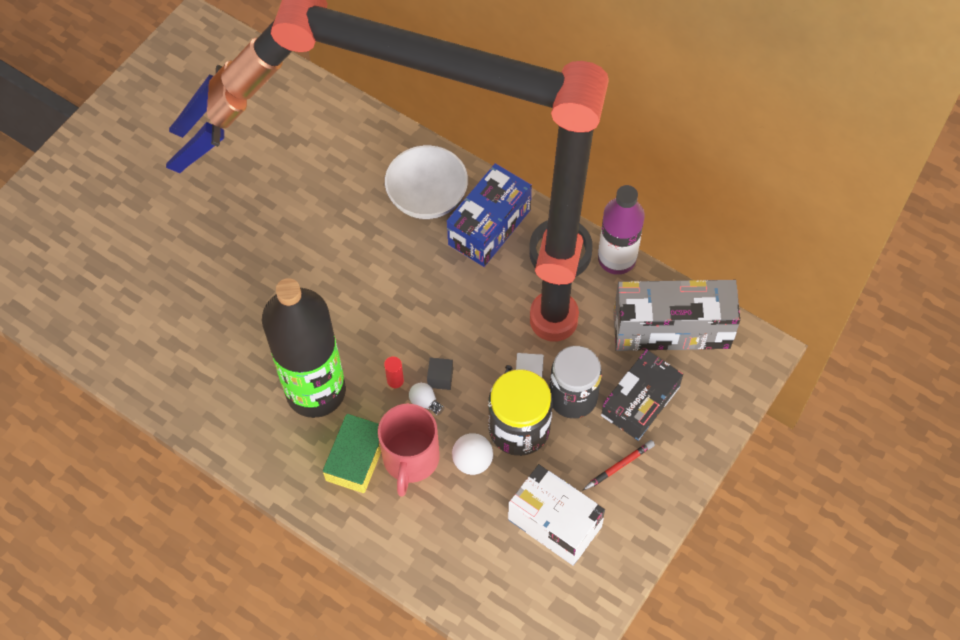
real distance the bottle at pixel 621,232 to the ball at pixel 472,453 (meters):
0.4
depth to the ball (meters):
2.0
